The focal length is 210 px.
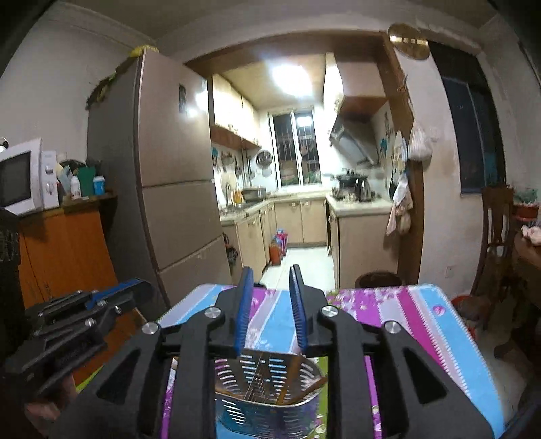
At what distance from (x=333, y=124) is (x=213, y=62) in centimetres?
148.9

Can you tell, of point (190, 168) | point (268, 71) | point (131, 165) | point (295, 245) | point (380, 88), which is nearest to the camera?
point (131, 165)

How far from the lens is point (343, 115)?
5.918 feet

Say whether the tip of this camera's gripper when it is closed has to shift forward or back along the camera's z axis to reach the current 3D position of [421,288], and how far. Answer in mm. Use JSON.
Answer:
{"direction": "forward", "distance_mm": 335}

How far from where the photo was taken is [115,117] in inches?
27.34

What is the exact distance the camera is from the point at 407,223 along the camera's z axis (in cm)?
119.0

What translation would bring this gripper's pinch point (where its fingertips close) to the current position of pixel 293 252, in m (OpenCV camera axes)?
(0.316, 0.384, 2.917)

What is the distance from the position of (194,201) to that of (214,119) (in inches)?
43.28

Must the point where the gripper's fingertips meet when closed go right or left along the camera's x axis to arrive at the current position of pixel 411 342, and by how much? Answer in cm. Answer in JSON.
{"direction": "right", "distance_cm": 5.0}

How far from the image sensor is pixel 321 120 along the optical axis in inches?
122.83

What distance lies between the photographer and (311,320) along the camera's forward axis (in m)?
0.076

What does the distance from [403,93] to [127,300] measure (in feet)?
5.176

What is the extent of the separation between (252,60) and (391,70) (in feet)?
3.510

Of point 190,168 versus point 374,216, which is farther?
point 374,216

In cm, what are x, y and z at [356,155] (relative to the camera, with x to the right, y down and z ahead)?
(101.0, -81.5, 222.9)

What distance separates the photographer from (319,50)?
3.823ft

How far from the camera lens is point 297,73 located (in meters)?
1.994

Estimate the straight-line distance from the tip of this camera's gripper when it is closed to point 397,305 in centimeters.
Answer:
47.3

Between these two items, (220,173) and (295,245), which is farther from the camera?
(295,245)

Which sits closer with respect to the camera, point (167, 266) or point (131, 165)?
point (131, 165)

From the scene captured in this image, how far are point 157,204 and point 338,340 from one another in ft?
2.900

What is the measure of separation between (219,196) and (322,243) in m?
1.643

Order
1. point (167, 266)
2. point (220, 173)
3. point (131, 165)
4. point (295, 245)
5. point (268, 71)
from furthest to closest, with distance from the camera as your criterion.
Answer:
1. point (295, 245)
2. point (220, 173)
3. point (268, 71)
4. point (167, 266)
5. point (131, 165)

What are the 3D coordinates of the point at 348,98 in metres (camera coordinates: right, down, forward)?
(0.605, -0.989, 1.335)

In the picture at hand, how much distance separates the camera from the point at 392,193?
1548 mm

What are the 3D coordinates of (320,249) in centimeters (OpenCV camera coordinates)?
(71.3, 37.6, 301.0)

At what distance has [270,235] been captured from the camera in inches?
108.49
